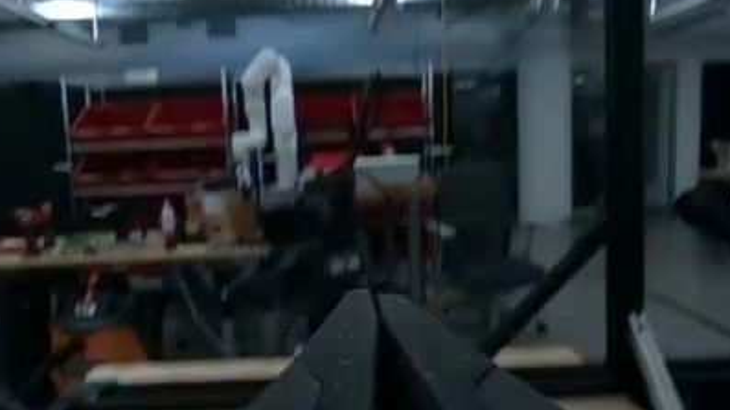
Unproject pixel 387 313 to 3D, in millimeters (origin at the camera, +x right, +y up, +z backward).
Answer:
(3, -17, -94)

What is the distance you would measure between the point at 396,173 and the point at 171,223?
1122 mm

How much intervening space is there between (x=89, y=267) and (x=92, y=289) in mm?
197

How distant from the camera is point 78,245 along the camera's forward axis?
8.682ft

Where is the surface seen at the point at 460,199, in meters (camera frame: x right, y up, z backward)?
(0.505, 0.027, -3.233)

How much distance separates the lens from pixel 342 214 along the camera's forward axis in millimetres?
667

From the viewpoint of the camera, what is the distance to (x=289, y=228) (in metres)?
0.637

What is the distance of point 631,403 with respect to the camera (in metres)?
0.740

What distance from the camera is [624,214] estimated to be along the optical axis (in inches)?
28.95

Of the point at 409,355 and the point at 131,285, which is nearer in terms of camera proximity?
the point at 409,355

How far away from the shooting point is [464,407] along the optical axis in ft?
0.212

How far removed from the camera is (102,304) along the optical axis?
254.4cm

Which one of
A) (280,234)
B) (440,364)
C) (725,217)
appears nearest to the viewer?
(440,364)

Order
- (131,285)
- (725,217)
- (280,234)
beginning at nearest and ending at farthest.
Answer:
(280,234), (725,217), (131,285)

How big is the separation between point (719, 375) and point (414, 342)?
0.827m

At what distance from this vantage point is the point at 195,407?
2.426ft

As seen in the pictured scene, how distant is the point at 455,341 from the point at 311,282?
1.680ft

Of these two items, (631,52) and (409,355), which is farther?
(631,52)

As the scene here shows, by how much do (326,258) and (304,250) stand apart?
0.025 metres

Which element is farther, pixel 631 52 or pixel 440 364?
pixel 631 52

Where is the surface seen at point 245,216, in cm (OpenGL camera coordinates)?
(-55.4, -5.2, -271.9)

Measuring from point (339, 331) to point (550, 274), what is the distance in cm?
70.2

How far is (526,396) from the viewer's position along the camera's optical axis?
67 millimetres
